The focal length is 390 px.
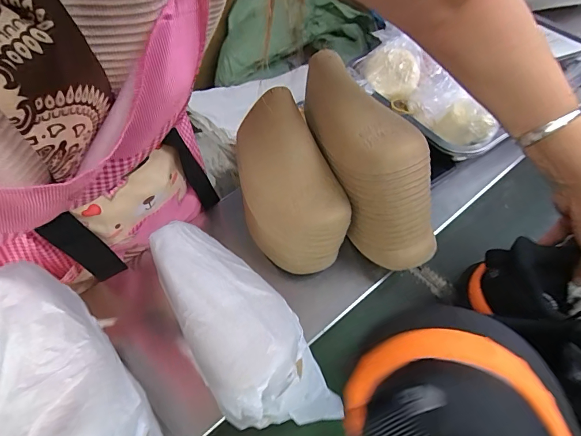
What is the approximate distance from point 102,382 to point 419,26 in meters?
0.385

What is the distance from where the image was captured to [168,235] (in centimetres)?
40.1

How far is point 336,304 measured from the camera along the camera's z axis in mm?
470

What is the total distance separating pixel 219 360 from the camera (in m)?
0.348

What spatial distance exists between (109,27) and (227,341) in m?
0.263

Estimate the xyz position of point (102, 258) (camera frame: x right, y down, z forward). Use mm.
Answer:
(-198, 43, 406)

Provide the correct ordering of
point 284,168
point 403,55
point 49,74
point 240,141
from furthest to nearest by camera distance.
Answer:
point 403,55 > point 240,141 > point 284,168 > point 49,74

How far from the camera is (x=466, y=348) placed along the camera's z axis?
6.79 inches

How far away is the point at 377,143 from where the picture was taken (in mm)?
377

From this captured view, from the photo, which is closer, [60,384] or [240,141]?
[60,384]

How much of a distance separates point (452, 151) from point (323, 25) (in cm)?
95.9

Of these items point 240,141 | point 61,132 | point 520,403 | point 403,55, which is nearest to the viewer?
point 520,403

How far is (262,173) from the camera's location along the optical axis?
45.3cm

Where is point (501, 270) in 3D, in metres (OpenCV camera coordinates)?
(0.202, 0.051, 0.380)

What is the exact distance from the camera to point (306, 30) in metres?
1.345

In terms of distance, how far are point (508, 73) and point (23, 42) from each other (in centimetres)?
34.8

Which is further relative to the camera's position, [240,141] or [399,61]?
[399,61]

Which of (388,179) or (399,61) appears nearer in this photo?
(388,179)

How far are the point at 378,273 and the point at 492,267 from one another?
0.132 m

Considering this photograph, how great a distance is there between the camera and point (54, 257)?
0.387 m

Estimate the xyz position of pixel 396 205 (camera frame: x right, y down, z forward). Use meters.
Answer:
(0.105, -0.013, 0.392)

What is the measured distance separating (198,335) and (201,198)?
0.235 metres

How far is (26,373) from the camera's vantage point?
285 millimetres
